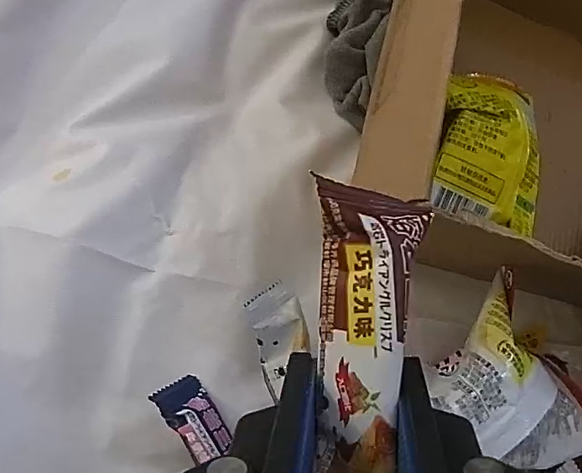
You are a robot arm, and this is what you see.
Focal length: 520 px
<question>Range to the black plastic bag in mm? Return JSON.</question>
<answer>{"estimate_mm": null}</answer>
<question>Give a pixel on the white sheet, and its distance along the optical axis in mm. Return JSON.</question>
<answer>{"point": [80, 140], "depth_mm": 239}</answer>
<question>Where in the image can you see the purple packet? Return JSON.</question>
<answer>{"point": [189, 417]}</answer>
<question>Locate a yellow packet and estimate the distance from the camera (mm). Return JSON.</question>
<answer>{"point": [486, 156], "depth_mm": 207}</answer>
<question>Could you check which is nearer to the camera, the brown chocolate snack packet or the spot at pixel column 324, row 61? Return JSON.</question>
<answer>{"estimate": "brown chocolate snack packet"}</answer>
